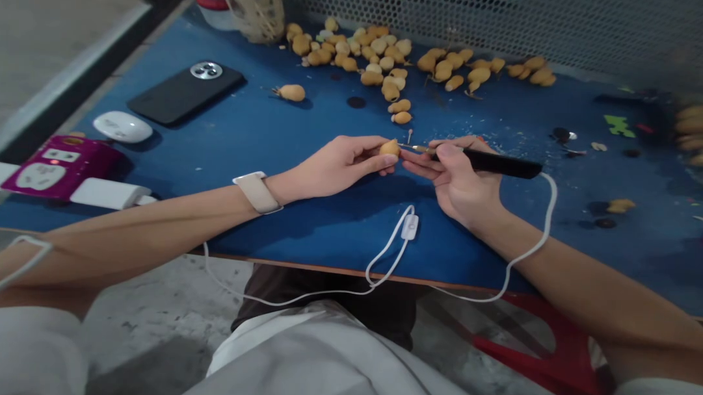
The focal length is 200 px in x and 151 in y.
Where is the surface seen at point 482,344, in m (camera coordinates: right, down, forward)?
(0.607, 0.913, 0.913)

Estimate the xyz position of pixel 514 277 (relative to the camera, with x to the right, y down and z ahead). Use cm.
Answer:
(21.6, 14.1, 26.7)

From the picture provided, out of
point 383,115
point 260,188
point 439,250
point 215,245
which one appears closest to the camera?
point 260,188

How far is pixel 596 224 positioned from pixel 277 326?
59.8cm

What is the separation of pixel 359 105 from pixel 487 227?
1.007ft

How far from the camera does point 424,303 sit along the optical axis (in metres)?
0.99

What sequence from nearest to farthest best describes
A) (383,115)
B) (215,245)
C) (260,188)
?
(260,188)
(215,245)
(383,115)

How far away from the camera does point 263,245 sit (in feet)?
0.79

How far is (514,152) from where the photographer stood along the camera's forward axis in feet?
1.15

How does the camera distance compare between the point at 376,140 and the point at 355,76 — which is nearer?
the point at 376,140

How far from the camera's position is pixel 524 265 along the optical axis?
0.809 ft

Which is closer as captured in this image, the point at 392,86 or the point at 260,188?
the point at 260,188

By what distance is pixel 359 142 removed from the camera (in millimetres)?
231

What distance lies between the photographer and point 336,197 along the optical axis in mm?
272

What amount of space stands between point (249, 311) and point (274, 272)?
0.12 m

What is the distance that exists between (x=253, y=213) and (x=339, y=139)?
0.14 meters

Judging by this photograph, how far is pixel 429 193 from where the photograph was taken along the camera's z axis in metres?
0.29

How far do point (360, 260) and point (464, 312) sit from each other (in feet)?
3.81

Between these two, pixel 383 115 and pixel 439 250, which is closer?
pixel 439 250

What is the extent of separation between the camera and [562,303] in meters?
0.23

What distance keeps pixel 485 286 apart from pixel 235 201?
1.093ft

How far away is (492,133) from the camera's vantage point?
1.187ft

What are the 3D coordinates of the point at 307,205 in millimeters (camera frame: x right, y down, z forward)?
(-58, 13, 261)
